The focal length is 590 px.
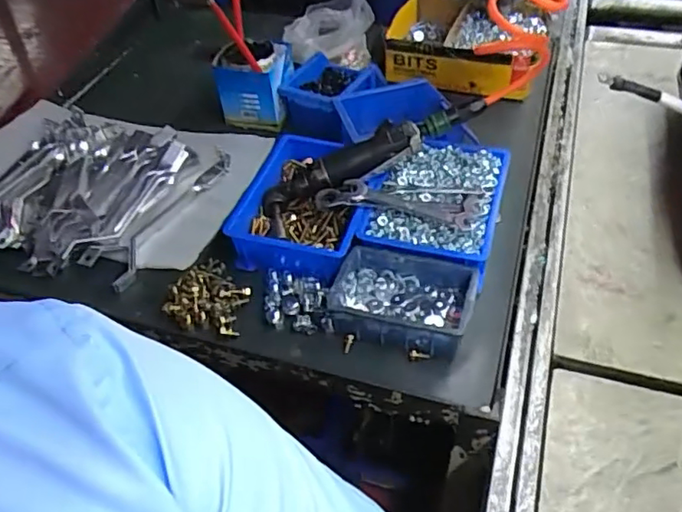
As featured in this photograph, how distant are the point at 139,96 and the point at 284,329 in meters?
0.590

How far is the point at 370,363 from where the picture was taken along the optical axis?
61.0cm

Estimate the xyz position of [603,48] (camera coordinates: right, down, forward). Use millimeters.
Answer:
(473, -373, 1054)

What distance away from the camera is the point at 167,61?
108.4 centimetres

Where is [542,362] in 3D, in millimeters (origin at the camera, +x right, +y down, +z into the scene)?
(212, 112, 616)

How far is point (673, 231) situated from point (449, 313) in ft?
1.078

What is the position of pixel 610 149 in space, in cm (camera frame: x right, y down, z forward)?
(39.9, -15.8, 86.7)

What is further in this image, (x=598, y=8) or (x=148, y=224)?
(x=598, y=8)

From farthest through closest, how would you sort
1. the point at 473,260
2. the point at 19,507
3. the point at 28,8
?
the point at 28,8 > the point at 473,260 > the point at 19,507

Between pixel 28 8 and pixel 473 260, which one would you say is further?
pixel 28 8

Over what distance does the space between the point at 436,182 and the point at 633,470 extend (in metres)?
0.370

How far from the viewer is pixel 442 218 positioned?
653mm

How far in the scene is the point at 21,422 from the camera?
0.195 m

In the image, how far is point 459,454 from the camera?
0.622 metres

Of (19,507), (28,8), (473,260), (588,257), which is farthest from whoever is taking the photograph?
(28,8)

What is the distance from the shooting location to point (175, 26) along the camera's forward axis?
1.243 meters

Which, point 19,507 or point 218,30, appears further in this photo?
point 218,30

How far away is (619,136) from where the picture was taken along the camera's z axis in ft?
2.883

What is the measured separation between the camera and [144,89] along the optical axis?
1.026 m

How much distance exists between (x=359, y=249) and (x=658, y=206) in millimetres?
411

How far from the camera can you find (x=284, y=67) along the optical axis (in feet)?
2.891

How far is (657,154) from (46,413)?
857 mm

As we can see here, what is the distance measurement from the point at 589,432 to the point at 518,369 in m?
0.089
